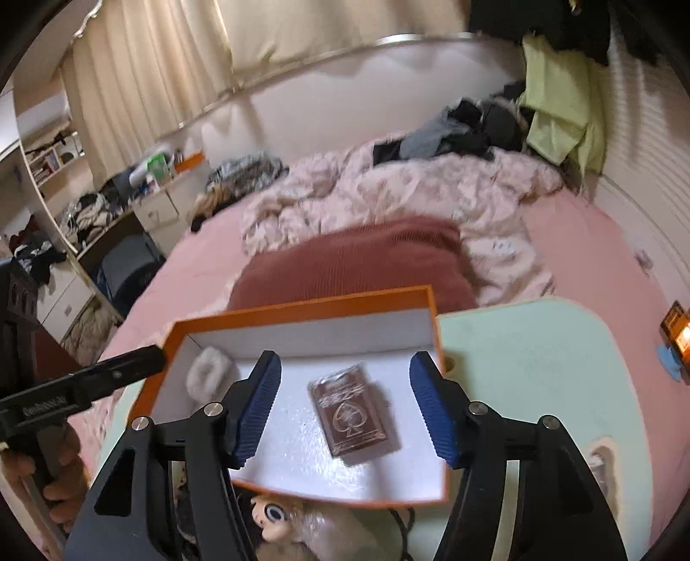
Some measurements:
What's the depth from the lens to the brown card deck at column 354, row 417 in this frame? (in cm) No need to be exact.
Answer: The depth is 17 cm.
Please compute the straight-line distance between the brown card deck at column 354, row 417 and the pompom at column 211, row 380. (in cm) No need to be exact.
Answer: The distance is about 13 cm.
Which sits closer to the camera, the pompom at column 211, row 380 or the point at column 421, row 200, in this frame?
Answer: The pompom at column 211, row 380 is nearer.
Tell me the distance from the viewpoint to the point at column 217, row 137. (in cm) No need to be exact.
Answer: Somewhere near 115 cm.
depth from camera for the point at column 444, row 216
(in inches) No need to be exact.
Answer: It's 19 in away.
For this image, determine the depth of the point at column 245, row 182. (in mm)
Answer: Depth: 1224 mm.
